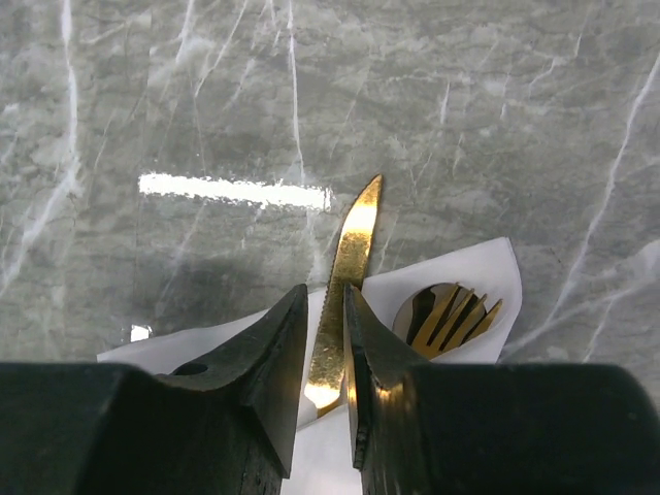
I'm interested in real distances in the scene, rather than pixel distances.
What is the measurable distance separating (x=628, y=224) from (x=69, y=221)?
25.5 centimetres

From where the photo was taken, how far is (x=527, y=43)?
16.8 cm

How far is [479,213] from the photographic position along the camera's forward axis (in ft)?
0.57

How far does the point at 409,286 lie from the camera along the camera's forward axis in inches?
7.06

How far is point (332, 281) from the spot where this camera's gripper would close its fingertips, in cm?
3.3

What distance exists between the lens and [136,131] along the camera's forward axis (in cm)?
19.0

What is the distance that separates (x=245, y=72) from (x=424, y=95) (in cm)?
8.0

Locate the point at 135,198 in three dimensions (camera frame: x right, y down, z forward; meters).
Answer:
(-0.096, -0.022, 0.192)

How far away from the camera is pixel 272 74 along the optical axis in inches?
7.12

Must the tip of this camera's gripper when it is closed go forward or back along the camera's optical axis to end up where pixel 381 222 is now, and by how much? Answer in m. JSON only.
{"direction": "forward", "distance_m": 0.030}

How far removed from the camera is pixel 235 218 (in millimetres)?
187

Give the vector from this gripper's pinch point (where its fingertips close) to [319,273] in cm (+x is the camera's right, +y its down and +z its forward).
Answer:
(-0.3, -0.6, 3.5)

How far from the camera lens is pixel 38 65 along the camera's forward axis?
0.635 ft

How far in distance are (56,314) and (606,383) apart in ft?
0.77

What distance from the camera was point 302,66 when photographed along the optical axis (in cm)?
17.9

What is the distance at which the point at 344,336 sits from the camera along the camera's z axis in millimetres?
163

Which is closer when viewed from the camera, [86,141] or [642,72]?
[642,72]

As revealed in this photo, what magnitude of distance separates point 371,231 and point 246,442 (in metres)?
0.12

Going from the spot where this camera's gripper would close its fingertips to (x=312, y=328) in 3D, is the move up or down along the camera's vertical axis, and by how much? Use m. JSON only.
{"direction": "down", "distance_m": 0.020}

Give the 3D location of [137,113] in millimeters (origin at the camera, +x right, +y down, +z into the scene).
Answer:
(-94, -62, 189)

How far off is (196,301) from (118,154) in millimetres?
80

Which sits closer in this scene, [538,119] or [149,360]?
[538,119]

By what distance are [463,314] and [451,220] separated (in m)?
0.04

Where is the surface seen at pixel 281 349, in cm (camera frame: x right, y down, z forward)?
(-1.4, 2.6, 10.1)

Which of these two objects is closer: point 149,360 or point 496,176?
point 496,176
